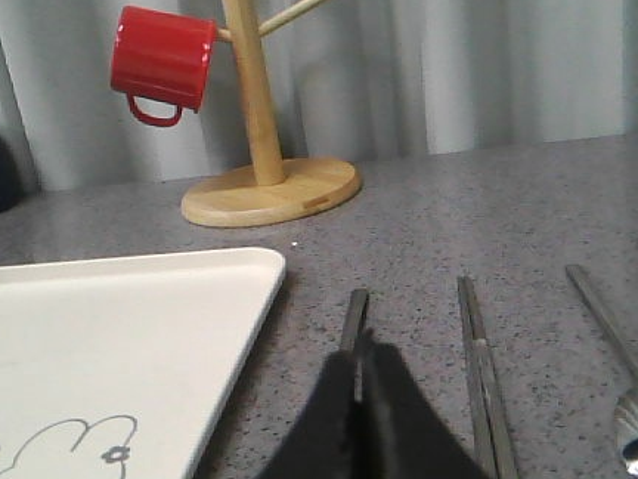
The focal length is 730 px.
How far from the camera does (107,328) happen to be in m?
0.415

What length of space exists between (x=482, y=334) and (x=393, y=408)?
0.865 feet

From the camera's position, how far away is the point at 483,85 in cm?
64.2

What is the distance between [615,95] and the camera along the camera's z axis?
62.8 cm

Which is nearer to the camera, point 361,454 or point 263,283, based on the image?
point 361,454

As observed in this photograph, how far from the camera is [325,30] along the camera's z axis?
0.636 m

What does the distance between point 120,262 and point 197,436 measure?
22.2 centimetres

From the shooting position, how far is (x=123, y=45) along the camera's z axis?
1.704ft

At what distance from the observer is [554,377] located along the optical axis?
311 millimetres

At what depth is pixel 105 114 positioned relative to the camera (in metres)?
0.714

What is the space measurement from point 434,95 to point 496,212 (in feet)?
0.610

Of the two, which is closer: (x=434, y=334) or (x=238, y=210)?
(x=434, y=334)

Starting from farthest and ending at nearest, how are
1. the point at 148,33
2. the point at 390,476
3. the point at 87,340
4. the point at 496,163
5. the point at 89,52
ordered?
the point at 89,52, the point at 496,163, the point at 148,33, the point at 87,340, the point at 390,476

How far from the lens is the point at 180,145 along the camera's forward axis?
27.39 inches

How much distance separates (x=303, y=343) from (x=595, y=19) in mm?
417

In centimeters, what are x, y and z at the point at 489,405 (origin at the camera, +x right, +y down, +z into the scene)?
(6.9, 6.7, 29.4)

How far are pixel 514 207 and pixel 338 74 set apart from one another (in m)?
0.227

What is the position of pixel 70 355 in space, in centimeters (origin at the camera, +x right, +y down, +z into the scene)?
(-13.0, 6.0, 39.3)

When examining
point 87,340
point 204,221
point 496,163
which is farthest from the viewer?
point 496,163

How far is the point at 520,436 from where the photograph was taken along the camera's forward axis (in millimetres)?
278

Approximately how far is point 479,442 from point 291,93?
1.503ft

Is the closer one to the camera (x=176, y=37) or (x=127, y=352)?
(x=127, y=352)

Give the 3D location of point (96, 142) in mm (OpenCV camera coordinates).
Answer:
(-218, -95, 723)
